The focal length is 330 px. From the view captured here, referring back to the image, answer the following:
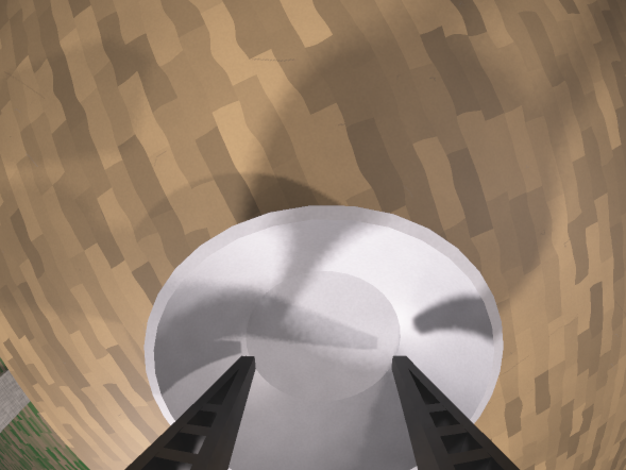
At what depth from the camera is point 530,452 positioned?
0.132 meters

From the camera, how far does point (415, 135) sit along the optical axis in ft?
0.312

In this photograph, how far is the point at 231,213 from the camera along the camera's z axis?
101 mm

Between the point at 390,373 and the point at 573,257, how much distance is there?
0.087 m

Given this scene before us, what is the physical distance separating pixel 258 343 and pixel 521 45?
0.457 feet

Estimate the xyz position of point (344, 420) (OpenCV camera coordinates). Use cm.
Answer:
(1.2, 6.9, 11.0)

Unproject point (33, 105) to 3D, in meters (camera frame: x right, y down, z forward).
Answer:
(-0.110, -0.051, 0.090)

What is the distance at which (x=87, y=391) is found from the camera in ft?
0.397

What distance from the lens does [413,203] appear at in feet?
0.329

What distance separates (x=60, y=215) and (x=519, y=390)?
0.208 metres

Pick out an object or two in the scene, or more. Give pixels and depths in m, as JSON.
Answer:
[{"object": "bowl", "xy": [324, 340], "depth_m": 0.107}]

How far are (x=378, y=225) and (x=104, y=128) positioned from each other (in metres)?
0.095

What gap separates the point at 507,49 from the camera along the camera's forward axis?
8.7 centimetres

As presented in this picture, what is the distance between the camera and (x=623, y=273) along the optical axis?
106 millimetres

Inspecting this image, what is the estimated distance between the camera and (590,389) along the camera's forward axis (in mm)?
123

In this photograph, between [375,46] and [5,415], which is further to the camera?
[5,415]
